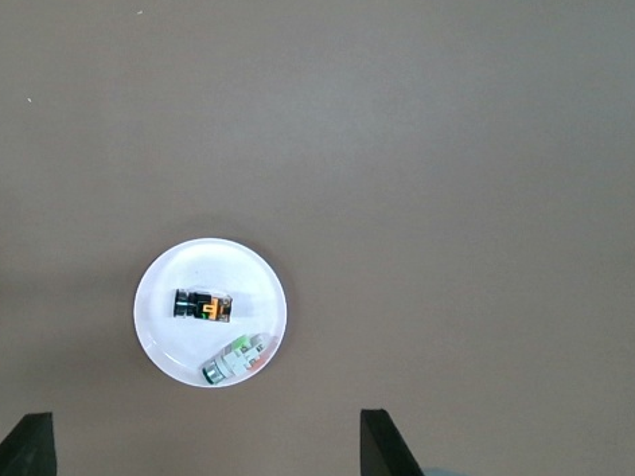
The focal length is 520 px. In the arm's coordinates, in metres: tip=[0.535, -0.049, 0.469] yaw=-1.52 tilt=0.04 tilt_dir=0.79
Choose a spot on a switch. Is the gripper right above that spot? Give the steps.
Switch: at (205, 305)
Going straight down, the gripper lands at: (238, 247)
Error right in the image ~ -0.039 m
Error up in the image ~ -0.065 m
Image right, in the arm's axes = (cos(yaw), sin(yaw)) = (cos(-1.52), sin(-1.52)) = (0.051, -0.999)
Image up, in the arm's axes = (-sin(yaw), cos(yaw)) = (0.999, 0.051)
Move = error right * image right + error up * image up = -0.039 * (0.051, -0.999) + (-0.065) * (0.999, 0.051) = (-0.067, 0.036) m
Goal = tip + move = (0.535, -0.049) + (-0.067, 0.036) = (0.468, -0.013) m
Distance to move = sqrt((-0.067)**2 + 0.036**2) = 0.076 m
Lined up (within 0.02 m)? 0.076 >= 0.02, so no
